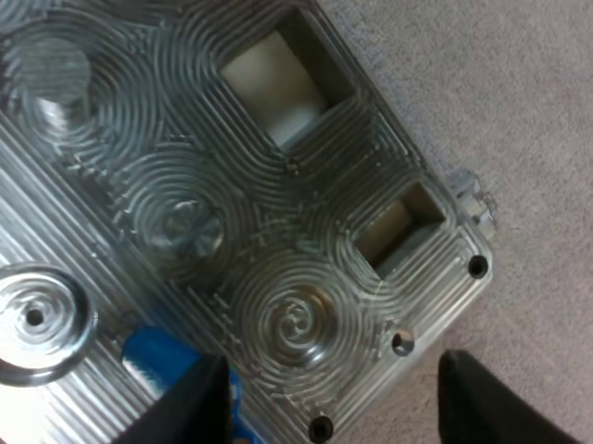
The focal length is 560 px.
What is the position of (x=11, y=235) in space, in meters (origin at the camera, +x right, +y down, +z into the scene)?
(-0.094, 0.001, 0.183)

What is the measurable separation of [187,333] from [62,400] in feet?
0.148

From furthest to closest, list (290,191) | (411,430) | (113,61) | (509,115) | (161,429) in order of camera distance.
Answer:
1. (509,115)
2. (411,430)
3. (290,191)
4. (113,61)
5. (161,429)

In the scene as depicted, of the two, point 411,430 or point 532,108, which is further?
point 532,108

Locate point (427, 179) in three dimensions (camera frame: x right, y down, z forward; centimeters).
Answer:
(5.2, -2.1, 23.7)

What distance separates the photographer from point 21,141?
183mm

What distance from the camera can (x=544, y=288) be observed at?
32.9cm

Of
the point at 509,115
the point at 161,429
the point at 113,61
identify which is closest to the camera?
the point at 161,429

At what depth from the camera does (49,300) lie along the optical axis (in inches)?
7.43

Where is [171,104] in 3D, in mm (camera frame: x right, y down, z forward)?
(-46, -44, 199)

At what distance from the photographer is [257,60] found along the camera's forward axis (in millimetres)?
232

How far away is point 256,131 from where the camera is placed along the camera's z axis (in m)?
0.209

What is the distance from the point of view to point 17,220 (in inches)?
7.21

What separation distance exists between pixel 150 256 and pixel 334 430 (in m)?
0.098

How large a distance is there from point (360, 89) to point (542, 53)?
0.160 metres

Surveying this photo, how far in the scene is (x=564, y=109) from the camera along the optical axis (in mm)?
333

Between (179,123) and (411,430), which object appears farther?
(411,430)

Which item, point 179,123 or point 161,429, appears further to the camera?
point 179,123

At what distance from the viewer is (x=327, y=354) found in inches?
8.69

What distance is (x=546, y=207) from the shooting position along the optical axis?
32.9cm

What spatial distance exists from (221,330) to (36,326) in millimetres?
61

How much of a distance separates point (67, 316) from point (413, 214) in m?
0.142

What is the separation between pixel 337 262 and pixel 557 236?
17.4 centimetres
